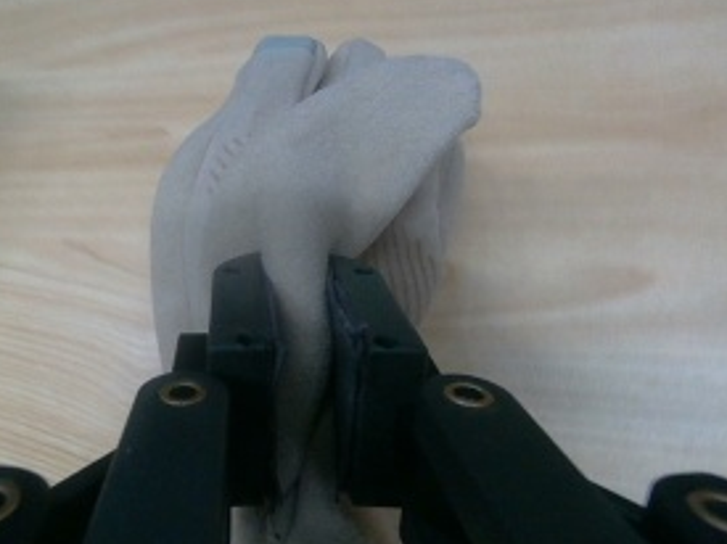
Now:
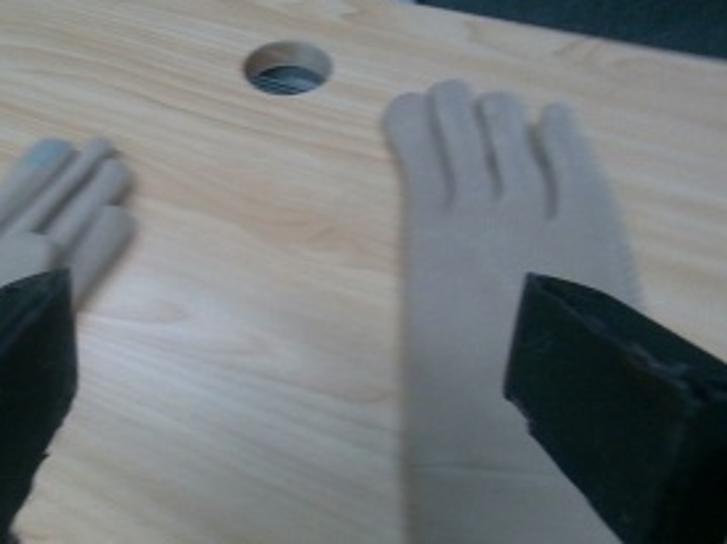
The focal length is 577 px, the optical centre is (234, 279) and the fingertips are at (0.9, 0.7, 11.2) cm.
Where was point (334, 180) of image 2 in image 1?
[715, 47]
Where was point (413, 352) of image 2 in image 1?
out of view
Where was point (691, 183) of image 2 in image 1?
out of view
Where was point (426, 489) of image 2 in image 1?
out of view
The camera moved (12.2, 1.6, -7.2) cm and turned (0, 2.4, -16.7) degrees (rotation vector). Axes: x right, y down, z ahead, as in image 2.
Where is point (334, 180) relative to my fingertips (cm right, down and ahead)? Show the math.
In image 1: (715, 47)
Lens distortion: small
Corrected for the turn = (715, 47) rotated by (0, -2.4, 16.7) degrees = (720, 195)
Disparity in x = 720 − 334 = 386 px
Pixels from centre = 720 − 234 = 486 px
Depth = (focal length × move right − pixels from centre × move ahead) ÷ disparity = (577 × 12.2 − 486 × (-7.2)) ÷ 386 = (7039.4 − (-3499.2)) ÷ 386 = 10538.6 ÷ 386 = 27.3 cm
Right of the camera = (x − centre x) × depth ÷ focal length = (334 − 234) × 27.3 ÷ 577 = 4.7 cm
Down from the camera = (y − centre y) × depth ÷ focal length = (180 − 279) × 27.3 ÷ 577 = -4.7 cm
From the fingertips = (right, down, depth) − fingertips = (4.7, -4.7, 27.3) − (0.9, 0.7, 11.2) = (3.8, -5.4, 16.1) cm
Between the fingers? no
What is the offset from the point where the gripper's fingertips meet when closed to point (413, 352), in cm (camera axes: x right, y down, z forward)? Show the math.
In image 1: out of view, so can't triangulate
Estimated depth ≈ 20.7 cm
Right of the camera = (x − centre x) × depth ÷ focal length = (413 − 234) × 20.7 ÷ 577 = 6.4 cm
Down from the camera = (y − centre y) × depth ÷ focal length = (352 − 279) × 20.7 ÷ 577 = 2.6 cm
From the fingertips = (right, down, depth) − fingertips = (6.4, 2.6, 20.7) − (0.9, 0.7, 11.2) = (5.5, 1.9, 9.5) cm
Between the fingers? no
